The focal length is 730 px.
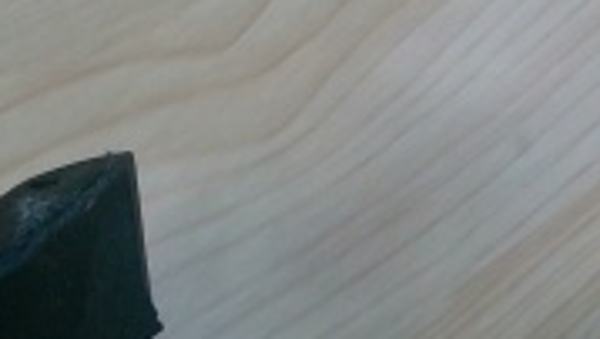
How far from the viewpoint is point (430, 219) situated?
13.8 centimetres

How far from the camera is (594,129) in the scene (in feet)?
0.47

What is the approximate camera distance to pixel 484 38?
0.511ft

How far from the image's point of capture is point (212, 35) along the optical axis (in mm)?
164

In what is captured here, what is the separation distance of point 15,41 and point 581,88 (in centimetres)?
12.2

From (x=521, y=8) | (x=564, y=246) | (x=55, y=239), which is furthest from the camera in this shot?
(x=521, y=8)

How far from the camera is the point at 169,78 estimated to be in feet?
0.53

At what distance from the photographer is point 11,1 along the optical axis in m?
0.17

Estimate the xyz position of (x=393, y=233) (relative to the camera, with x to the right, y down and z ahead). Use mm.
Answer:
(18, 12, 137)

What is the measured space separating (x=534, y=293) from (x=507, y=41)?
5.7 cm

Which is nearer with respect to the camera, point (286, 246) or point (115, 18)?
point (286, 246)

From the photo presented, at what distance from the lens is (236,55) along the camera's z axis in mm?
161

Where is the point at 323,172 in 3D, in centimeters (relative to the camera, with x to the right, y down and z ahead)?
(0.5, 0.1, 14.5)

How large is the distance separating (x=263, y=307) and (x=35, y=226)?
0.06 meters

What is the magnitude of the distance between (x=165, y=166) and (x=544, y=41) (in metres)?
0.08

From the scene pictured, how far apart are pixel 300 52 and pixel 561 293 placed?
0.07 meters

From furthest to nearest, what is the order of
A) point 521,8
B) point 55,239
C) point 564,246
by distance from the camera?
point 521,8, point 564,246, point 55,239

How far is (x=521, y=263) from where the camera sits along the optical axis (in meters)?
0.13

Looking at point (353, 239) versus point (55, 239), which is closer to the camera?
point (55, 239)

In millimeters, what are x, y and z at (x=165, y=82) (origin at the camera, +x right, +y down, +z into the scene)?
(-27, -18, 160)

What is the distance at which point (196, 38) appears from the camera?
16.5 centimetres

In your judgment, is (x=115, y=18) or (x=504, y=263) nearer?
(x=504, y=263)

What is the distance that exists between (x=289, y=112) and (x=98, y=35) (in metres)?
0.05
